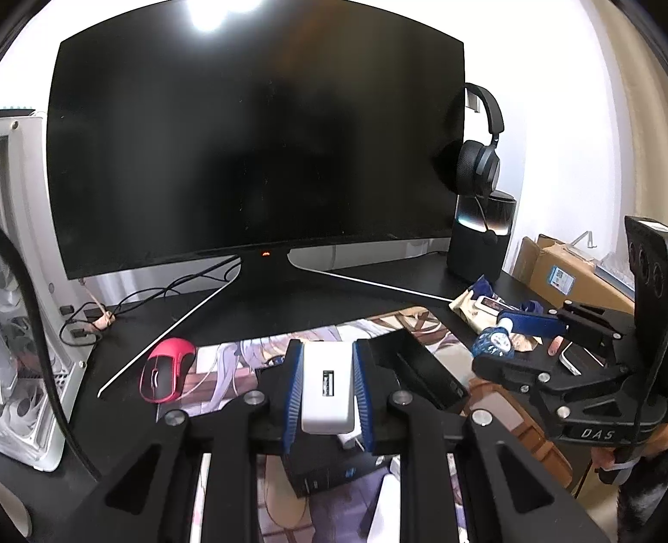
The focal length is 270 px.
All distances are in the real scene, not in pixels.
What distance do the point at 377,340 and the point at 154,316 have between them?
0.405 m

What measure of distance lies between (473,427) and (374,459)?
0.531 feet

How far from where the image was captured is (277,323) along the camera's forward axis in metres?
0.407

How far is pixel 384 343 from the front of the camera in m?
0.289

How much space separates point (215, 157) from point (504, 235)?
1.745 ft

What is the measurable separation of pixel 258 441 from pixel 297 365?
38mm

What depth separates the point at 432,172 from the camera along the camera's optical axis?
1.169 feet

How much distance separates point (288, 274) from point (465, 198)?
39.5cm

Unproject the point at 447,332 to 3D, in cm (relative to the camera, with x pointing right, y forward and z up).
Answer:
(18.2, 38.9, -9.7)

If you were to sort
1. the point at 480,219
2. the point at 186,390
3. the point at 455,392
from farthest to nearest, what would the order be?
1. the point at 480,219
2. the point at 186,390
3. the point at 455,392

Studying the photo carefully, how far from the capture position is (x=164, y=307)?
1.422ft

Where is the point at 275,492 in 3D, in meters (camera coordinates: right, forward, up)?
(-0.053, 0.177, -0.205)

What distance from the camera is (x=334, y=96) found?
267mm

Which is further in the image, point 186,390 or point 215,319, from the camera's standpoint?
point 215,319

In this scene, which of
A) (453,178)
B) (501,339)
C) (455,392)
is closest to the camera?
(501,339)

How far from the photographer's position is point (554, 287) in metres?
0.441

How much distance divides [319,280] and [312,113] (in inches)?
12.40

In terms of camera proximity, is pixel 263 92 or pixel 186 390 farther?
pixel 186 390

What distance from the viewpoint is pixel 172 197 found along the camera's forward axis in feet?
0.832

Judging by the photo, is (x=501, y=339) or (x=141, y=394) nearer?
(x=501, y=339)

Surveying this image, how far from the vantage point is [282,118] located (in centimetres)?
26.1

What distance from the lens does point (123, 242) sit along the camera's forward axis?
0.248m

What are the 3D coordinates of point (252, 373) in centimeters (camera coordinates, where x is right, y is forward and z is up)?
(-10.5, 31.4, -13.2)
